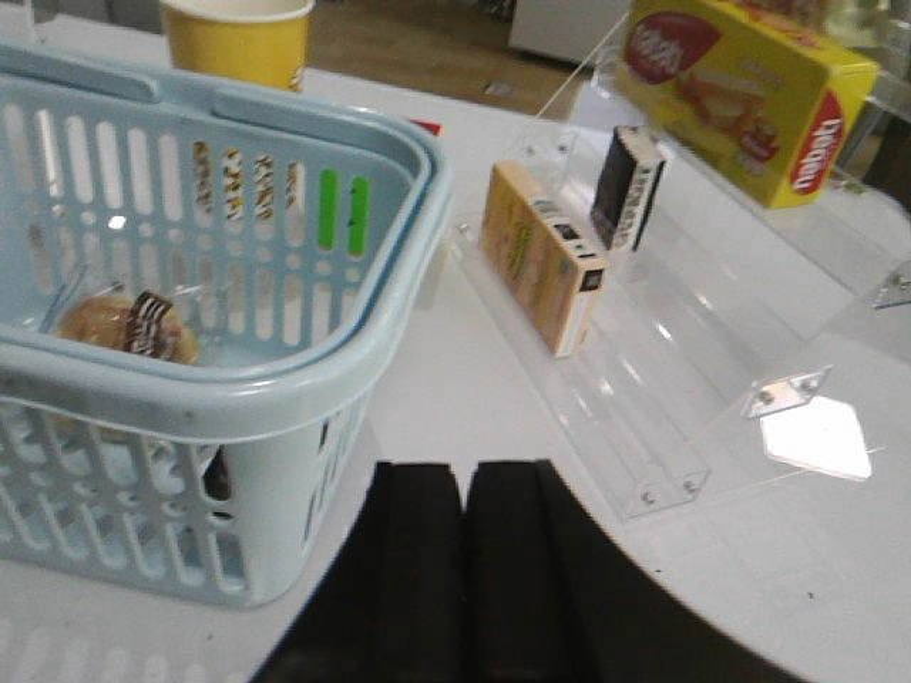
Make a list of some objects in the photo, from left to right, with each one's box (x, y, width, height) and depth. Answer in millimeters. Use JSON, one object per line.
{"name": "light blue plastic basket", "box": [0, 44, 451, 562], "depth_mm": 413}
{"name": "packaged bread", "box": [57, 292, 142, 72], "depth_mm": 414}
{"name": "yellow paper cup", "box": [159, 0, 156, 91], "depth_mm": 518}
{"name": "orange small box", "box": [481, 161, 125, 196], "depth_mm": 518}
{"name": "yellow snack box", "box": [616, 0, 262, 208], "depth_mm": 425}

